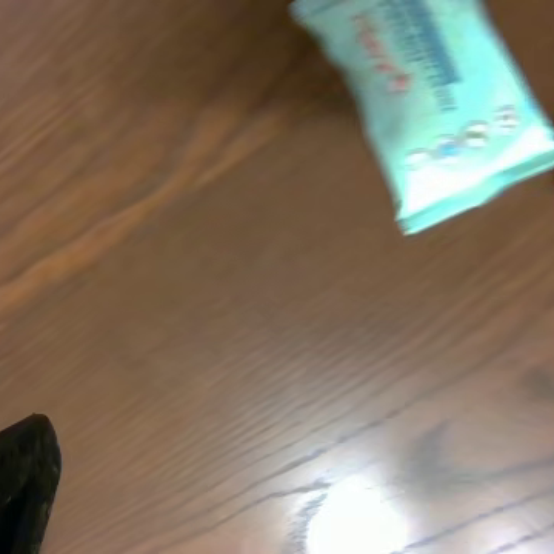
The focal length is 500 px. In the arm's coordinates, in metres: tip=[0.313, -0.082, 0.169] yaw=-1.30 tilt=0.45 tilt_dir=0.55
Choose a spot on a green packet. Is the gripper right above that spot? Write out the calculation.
Green packet: at (465, 139)
Spot straight below the gripper: (346, 340)
Error right in the picture ~ 0.058 m
Error up in the picture ~ 0.100 m
Picture right, in the arm's axes = (cos(yaw), sin(yaw)) = (cos(-1.30), sin(-1.30)) = (0.267, -0.964)
Picture up, in the arm's axes = (-sin(yaw), cos(yaw)) = (0.964, 0.267)
Move = error right * picture right + error up * picture up = 0.058 * (0.267, -0.964) + 0.100 * (0.964, 0.267) = (0.112, -0.029) m
New position = tip + move = (0.313, -0.082) + (0.112, -0.029) = (0.425, -0.111) m
Length of the move = sqrt(0.112**2 + (-0.029)**2) = 0.116 m
Lined up (within 0.02 m)? 0.116 >= 0.02, so no
